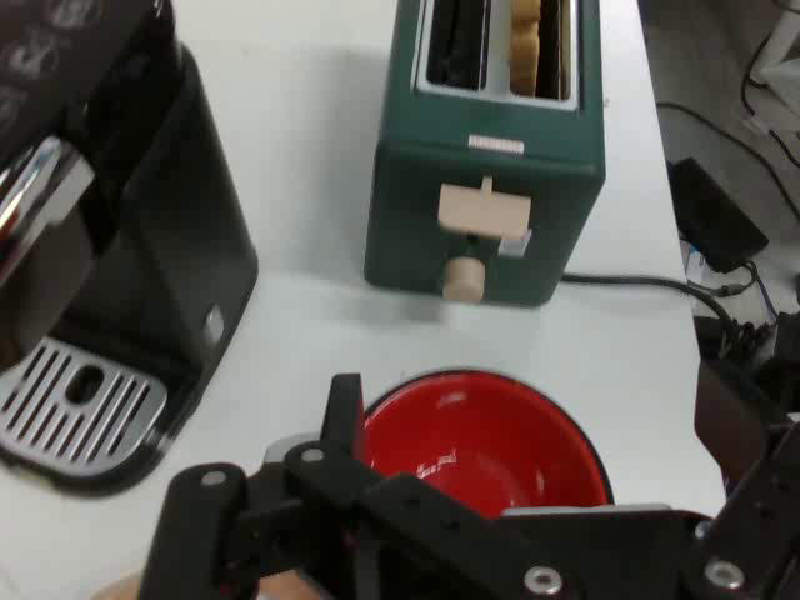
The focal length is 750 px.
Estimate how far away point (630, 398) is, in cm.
51.5
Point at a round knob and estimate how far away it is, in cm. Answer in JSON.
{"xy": [465, 274], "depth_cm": 48.0}
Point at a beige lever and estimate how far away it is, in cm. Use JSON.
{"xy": [488, 213], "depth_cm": 40.5}
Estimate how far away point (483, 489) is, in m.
0.46
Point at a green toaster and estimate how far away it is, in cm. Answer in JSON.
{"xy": [490, 175], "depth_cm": 41.0}
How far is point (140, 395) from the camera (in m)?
0.47
